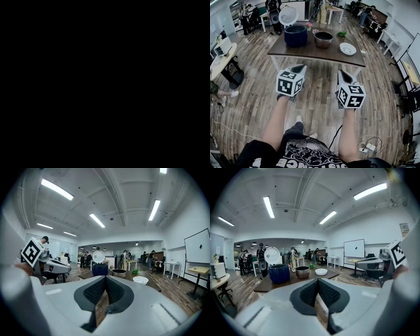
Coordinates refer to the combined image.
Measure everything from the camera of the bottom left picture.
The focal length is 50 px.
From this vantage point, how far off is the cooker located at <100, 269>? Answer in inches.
29.3 inches or so.
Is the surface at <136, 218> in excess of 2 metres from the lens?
yes
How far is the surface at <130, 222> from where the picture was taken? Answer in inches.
It's about 115.5 inches away.
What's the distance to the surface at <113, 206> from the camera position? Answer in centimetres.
Looks like 200.6 centimetres.
